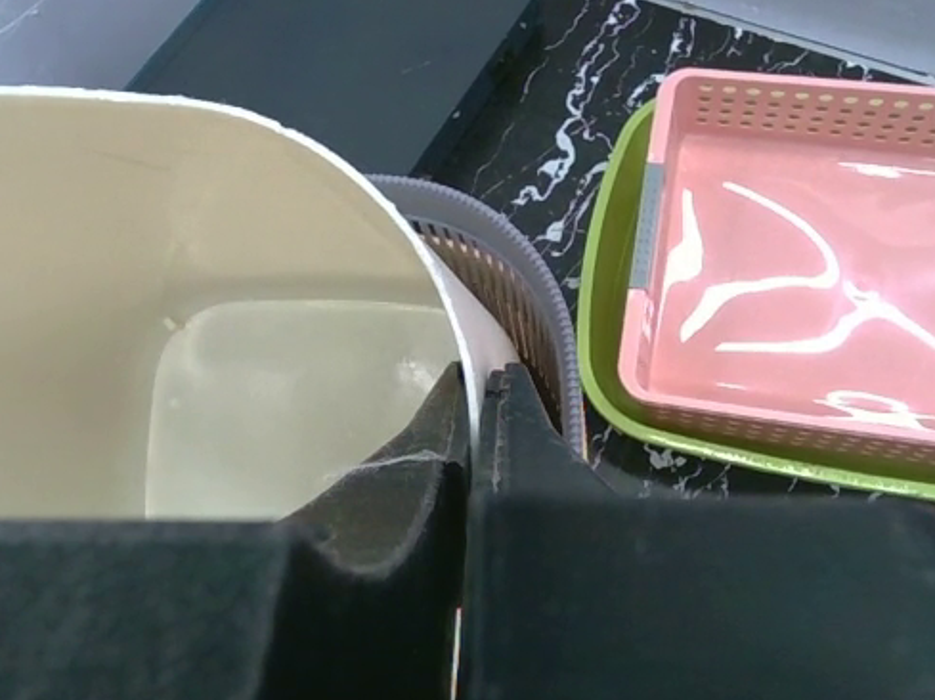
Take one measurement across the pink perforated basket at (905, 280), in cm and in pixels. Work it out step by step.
Actual span ≈ 22.6 cm
Edge pixels: (892, 459), (922, 89)
Span in pixels = √((922 − 892)² + (459 − 89)²) = 371 px
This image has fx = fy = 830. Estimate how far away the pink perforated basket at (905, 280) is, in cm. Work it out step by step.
Depth = focal length × actual span / span in pixels = 830 × 22.6 / 371 = 50.6 cm
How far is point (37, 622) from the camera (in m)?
0.031
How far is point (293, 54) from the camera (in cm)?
72.7
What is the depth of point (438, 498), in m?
0.083
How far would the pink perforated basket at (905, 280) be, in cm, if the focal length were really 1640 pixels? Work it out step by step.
Depth = focal length × actual span / span in pixels = 1640 × 22.6 / 371 = 99.9 cm
